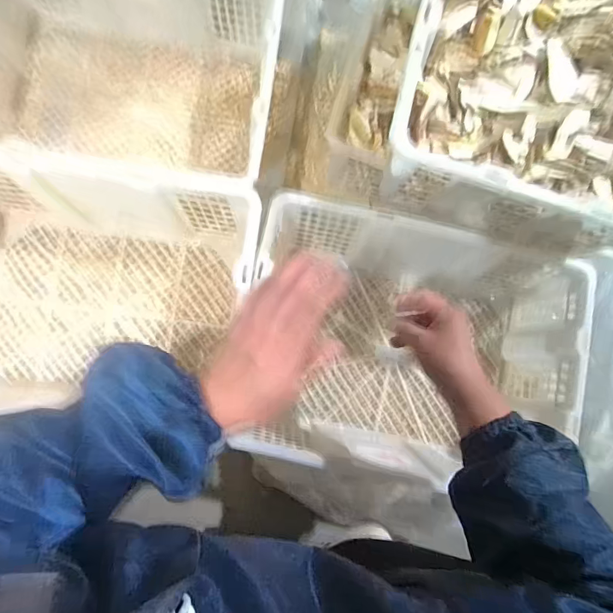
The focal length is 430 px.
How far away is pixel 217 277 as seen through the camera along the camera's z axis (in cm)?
70.3

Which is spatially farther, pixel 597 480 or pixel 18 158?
pixel 597 480

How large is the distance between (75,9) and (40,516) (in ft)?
2.62

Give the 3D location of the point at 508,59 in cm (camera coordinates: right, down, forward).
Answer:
(23.2, -28.1, 50.1)

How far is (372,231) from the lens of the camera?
0.61 meters

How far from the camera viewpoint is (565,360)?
1.910 feet

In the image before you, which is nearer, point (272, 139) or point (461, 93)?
point (461, 93)

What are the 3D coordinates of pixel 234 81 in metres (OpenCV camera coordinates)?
(-0.124, -0.388, 0.770)

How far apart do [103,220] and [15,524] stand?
0.52m

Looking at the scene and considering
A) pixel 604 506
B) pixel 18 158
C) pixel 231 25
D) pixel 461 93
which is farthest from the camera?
pixel 231 25

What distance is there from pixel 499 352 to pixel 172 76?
729 millimetres

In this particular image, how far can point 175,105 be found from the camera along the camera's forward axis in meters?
0.76

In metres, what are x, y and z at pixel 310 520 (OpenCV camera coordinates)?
(0.007, 0.350, 0.675)

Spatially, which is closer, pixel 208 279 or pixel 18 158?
pixel 18 158

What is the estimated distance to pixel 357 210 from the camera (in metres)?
0.60

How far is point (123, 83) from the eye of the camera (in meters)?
0.76

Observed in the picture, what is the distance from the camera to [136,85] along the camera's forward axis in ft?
2.48

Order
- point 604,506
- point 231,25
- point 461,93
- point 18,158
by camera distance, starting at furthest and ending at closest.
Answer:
point 231,25 → point 604,506 → point 18,158 → point 461,93

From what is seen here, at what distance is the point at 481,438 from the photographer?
38.7 cm

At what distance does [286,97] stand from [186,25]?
0.20 m

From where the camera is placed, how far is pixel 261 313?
36.3 centimetres

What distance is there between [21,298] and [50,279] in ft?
0.17

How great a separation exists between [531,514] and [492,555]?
0.07 meters
